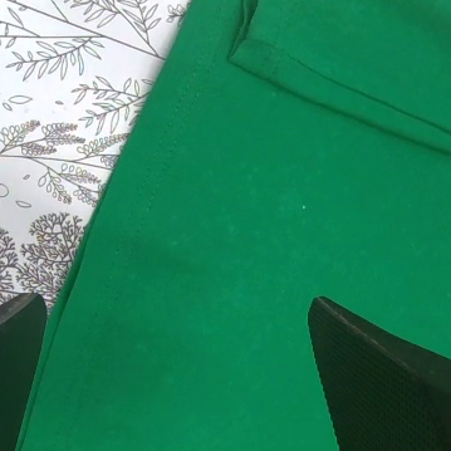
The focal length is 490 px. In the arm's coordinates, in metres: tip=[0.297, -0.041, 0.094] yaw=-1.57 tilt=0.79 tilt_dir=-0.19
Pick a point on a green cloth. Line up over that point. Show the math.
Green cloth: at (361, 136)
Spot straight below the gripper: (142, 269)
Error right in the picture ≈ 0.104 m
Error up in the picture ≈ 0.062 m
Picture right, in the arm's axes = (cos(yaw), sin(yaw)) = (cos(-1.57), sin(-1.57)) = (0.001, -1.000)
Picture up, in the arm's axes = (-sin(yaw), cos(yaw)) = (1.000, 0.001)
Move = error right * picture right + error up * picture up = 0.104 * (0.001, -1.000) + 0.062 * (1.000, 0.001) = (0.062, -0.104) m
New position = tip + move = (0.297, -0.041) + (0.062, -0.104) = (0.359, -0.145) m
Length of the move = sqrt(0.062^2 + (-0.104)^2) = 0.121 m
Lined up to begin with (within 0.02 m)? 0.121 >= 0.02, so no
